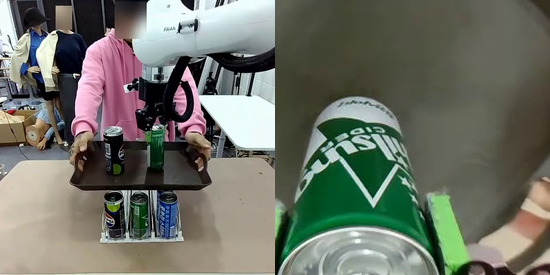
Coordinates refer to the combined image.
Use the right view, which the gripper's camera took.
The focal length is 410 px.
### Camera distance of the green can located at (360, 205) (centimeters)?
11.8 cm

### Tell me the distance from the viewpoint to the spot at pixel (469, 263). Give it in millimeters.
107 mm

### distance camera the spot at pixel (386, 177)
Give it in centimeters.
13.9 cm

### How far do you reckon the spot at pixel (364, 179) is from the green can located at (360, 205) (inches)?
0.6 in

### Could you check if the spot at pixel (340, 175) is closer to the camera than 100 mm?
no

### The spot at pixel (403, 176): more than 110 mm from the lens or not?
yes

